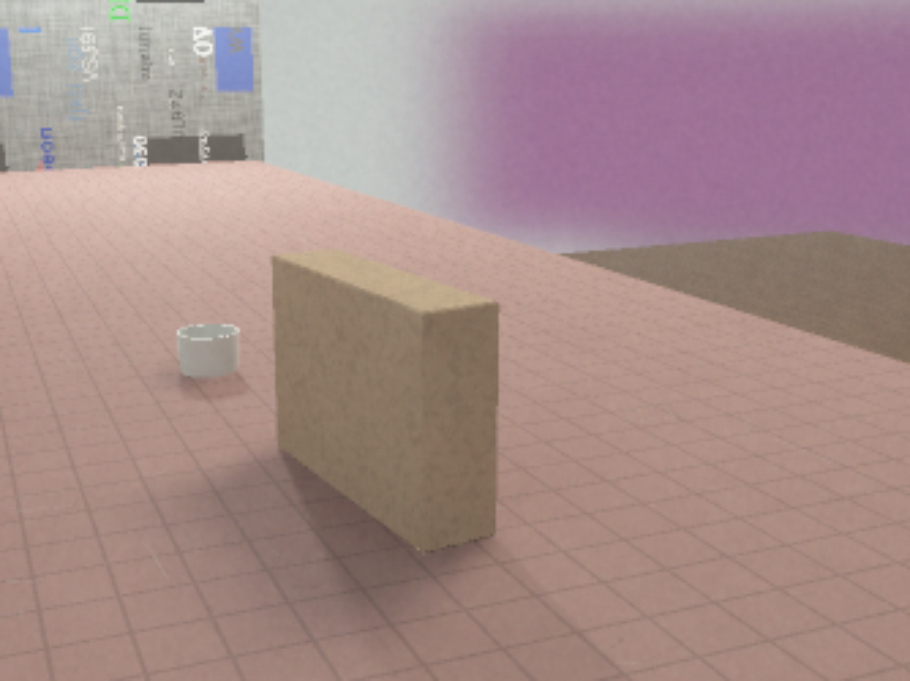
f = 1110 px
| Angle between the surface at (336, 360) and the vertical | 0° |
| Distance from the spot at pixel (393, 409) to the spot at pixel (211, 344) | 21.0 centimeters |
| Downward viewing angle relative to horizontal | 15° |
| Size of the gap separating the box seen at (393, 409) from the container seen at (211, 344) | 10.8 centimeters |
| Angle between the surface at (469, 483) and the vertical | 0° |
